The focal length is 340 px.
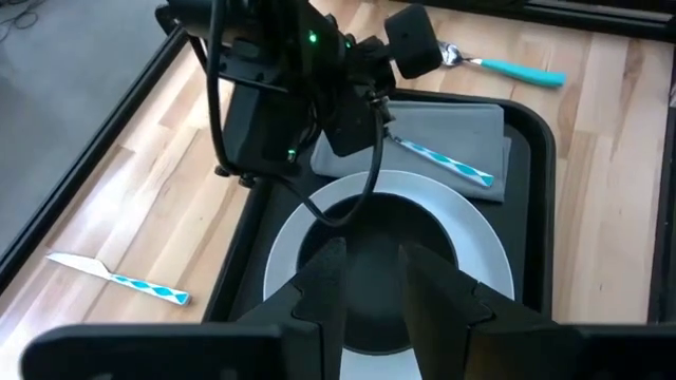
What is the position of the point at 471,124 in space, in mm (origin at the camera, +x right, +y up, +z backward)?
(167, 89, -438)

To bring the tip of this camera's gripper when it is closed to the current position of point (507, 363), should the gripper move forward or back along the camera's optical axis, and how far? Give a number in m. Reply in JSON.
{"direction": "back", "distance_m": 0.061}

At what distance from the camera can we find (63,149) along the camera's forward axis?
1697mm

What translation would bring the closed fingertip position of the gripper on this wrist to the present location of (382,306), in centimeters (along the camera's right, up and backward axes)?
(3.2, -9.6, -23.6)

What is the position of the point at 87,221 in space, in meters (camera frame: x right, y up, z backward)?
(-0.361, -0.040, -0.481)

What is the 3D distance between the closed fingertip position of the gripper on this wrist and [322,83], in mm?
190

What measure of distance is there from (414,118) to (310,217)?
0.19m

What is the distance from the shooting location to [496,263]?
360 mm

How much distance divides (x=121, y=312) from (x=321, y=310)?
0.46 meters

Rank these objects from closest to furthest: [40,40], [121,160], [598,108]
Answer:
[598,108] < [121,160] < [40,40]

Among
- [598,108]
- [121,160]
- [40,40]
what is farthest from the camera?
[40,40]

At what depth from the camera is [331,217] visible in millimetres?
348

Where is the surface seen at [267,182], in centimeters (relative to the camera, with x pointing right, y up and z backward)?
(-9.6, 1.4, -44.9)

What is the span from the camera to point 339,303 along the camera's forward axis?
0.08m

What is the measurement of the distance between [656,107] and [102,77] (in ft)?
7.51

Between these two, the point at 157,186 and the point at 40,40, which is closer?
the point at 157,186

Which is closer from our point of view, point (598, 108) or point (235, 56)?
point (235, 56)

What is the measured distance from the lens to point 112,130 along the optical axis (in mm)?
528

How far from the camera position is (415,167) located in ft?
1.40

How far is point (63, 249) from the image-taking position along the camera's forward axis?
1.536ft

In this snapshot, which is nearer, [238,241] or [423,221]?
[423,221]

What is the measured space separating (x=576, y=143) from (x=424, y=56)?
0.26 meters

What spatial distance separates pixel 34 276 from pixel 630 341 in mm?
622

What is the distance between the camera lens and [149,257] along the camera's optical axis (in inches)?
17.52

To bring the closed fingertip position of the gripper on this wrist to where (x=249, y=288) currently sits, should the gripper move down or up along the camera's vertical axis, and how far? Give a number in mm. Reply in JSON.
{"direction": "down", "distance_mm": 94}

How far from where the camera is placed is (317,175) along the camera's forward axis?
449mm

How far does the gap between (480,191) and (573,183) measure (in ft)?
0.37
